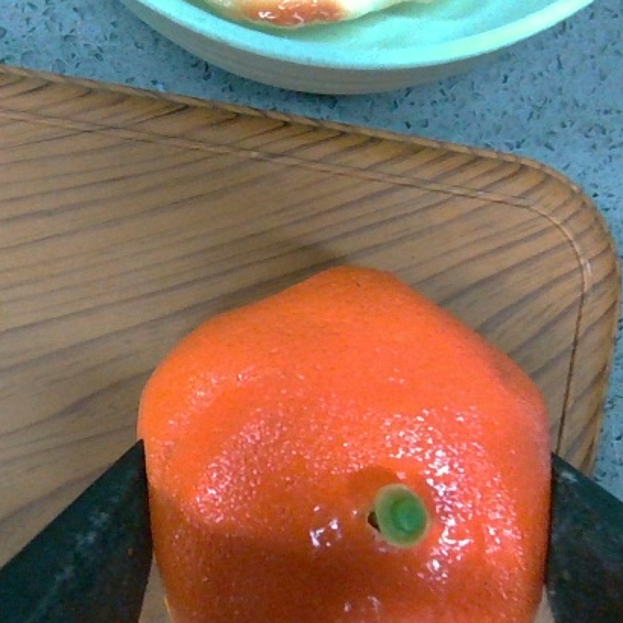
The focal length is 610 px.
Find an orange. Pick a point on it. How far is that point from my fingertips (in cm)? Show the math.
Where the fingertips would meet: at (338, 465), depth ≈ 10.2 cm
Orange: at (327, 392), depth ≈ 8.4 cm
Ahead = object depth − fingertip depth = 8.4 − 10.2 = -1.8 cm
Right of the fingertips ≈ -0.3 cm
Down from the fingertips ≈ -1.3 cm
Straight-line distance = √(ahead² + right² + down²) = √((-1.8)² + (-0.3)² + (-1.3)²) = 2.2 cm
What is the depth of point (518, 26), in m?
0.099
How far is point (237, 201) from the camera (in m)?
0.142
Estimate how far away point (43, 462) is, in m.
0.140
